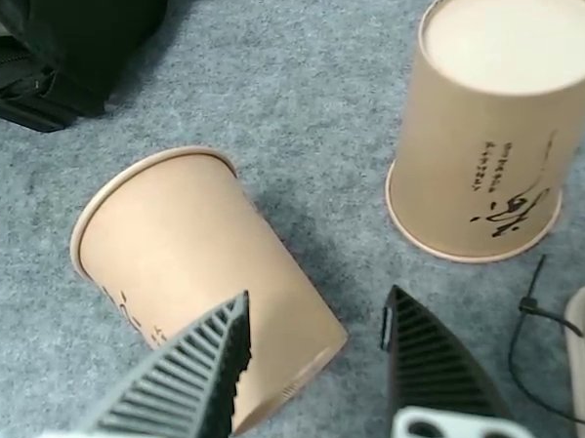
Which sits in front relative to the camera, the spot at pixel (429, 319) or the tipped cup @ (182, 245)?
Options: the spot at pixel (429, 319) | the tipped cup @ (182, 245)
the spot at pixel (429, 319)

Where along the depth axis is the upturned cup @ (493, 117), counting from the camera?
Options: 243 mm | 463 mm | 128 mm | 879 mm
128 mm

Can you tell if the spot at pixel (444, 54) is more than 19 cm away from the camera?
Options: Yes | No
No

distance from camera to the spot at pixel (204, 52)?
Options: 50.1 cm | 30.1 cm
30.1 cm

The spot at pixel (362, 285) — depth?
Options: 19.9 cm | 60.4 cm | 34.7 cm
19.9 cm

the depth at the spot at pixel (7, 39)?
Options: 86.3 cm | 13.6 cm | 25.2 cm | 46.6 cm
25.2 cm

